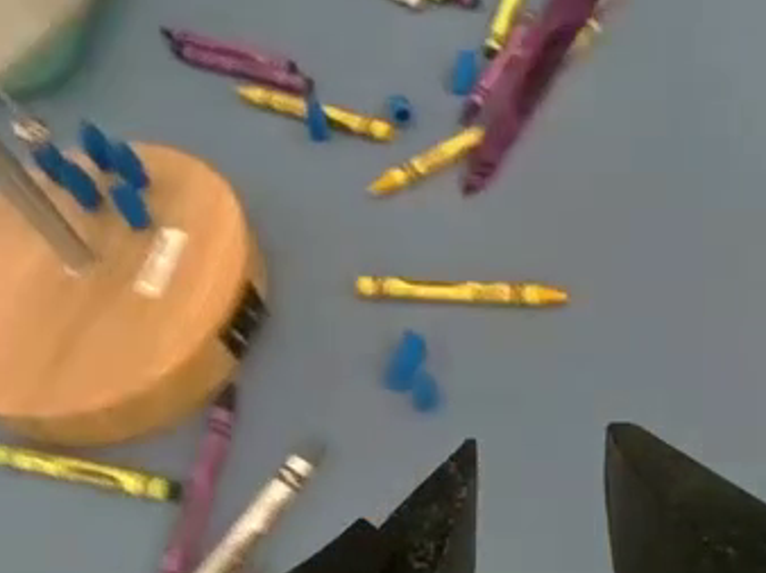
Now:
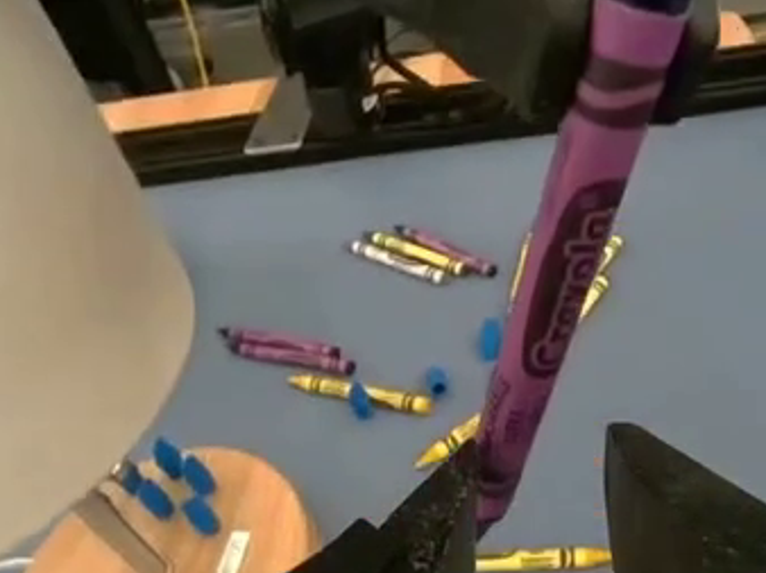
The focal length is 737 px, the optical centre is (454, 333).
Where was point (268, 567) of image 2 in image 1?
[203, 268]
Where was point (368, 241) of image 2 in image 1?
out of view
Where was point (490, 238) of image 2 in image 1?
out of view
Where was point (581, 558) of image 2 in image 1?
[533, 296]
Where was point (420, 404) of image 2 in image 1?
[380, 130]
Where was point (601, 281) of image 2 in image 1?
[593, 26]
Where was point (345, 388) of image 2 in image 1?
[300, 105]
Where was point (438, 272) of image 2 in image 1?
out of view
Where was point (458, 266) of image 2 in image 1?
out of view
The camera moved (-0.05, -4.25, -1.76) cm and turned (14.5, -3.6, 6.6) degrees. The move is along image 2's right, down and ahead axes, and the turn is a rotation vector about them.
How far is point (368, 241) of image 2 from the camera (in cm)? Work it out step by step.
In image 1: out of view, so can't triangulate
Depth by eye ≈ 52.3 cm
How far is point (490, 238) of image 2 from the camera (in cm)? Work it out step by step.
In image 1: out of view, so can't triangulate
Depth by eye ≈ 50.5 cm
